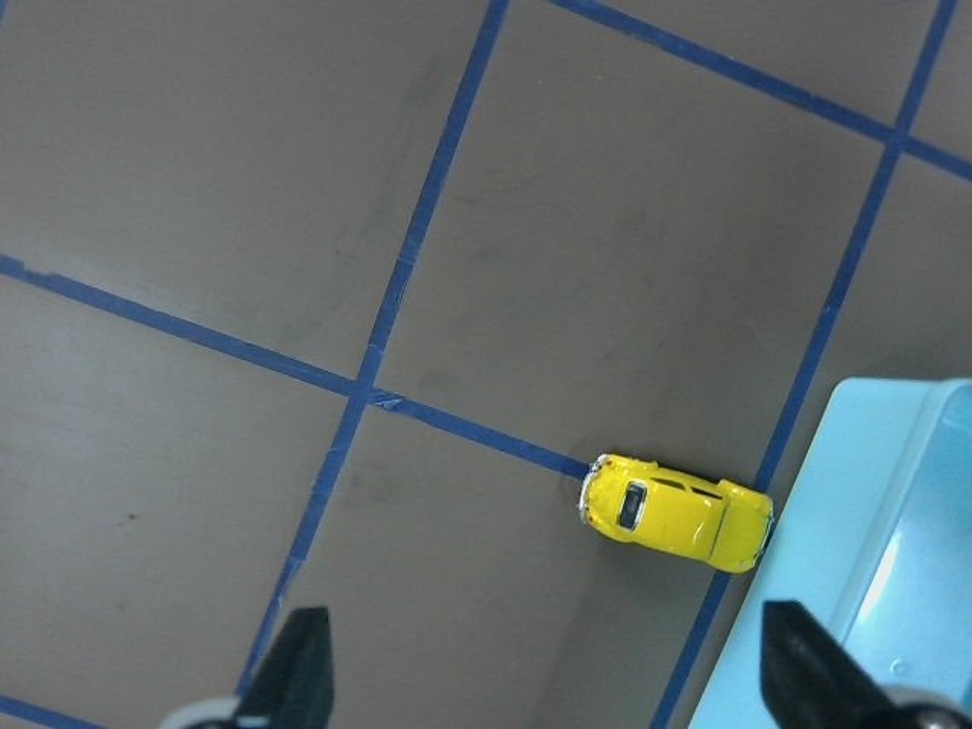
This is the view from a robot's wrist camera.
Tell me the sideways distance I'd have to cover to line up with the yellow beetle car. Answer in a sentence.
The lateral offset of the yellow beetle car from the gripper fingertips is 2.7 in right.
